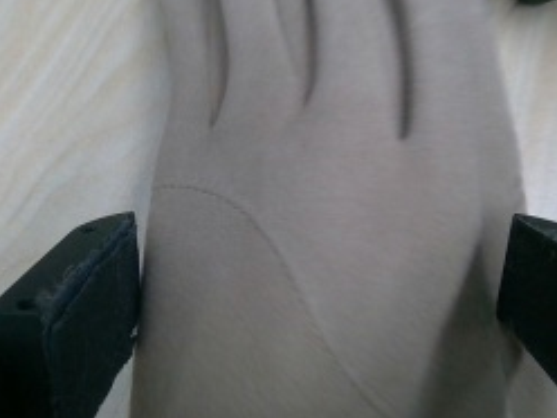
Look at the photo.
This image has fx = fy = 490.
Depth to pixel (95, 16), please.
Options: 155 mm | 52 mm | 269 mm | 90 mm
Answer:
155 mm
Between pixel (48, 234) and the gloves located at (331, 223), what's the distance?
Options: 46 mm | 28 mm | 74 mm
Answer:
74 mm
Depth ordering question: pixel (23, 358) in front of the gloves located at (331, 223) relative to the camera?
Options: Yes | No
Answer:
Yes
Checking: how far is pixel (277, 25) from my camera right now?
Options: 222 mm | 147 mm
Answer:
147 mm
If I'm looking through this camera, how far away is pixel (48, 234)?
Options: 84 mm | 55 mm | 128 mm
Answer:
128 mm
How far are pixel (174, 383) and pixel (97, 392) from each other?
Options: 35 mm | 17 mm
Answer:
17 mm
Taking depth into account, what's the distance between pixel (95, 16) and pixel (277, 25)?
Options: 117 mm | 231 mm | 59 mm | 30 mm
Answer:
59 mm
